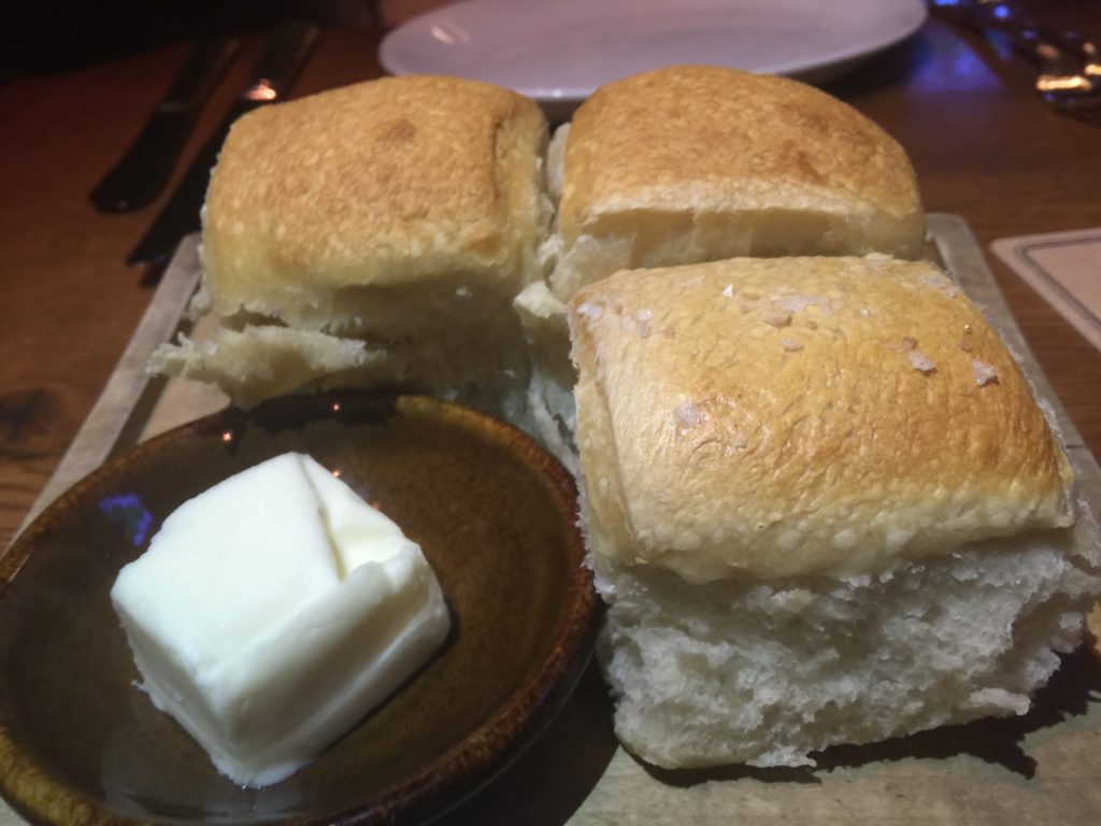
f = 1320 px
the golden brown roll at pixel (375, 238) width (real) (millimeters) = 77
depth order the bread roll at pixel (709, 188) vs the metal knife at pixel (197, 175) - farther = metal knife
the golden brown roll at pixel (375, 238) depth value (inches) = 8.7
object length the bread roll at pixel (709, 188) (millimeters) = 61
